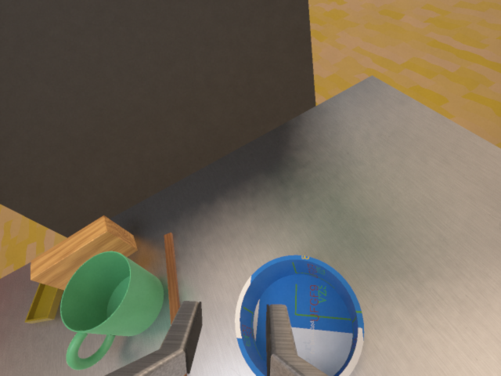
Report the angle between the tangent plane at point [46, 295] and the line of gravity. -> 89 deg
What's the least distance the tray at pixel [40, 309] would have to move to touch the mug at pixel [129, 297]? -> 9 centimetres
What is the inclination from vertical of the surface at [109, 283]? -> 3 deg
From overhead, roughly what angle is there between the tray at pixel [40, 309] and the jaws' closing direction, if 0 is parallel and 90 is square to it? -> 82 deg
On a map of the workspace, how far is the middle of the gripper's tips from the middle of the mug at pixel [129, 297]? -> 20 centimetres
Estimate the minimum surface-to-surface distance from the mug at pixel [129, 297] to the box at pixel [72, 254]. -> 3 centimetres
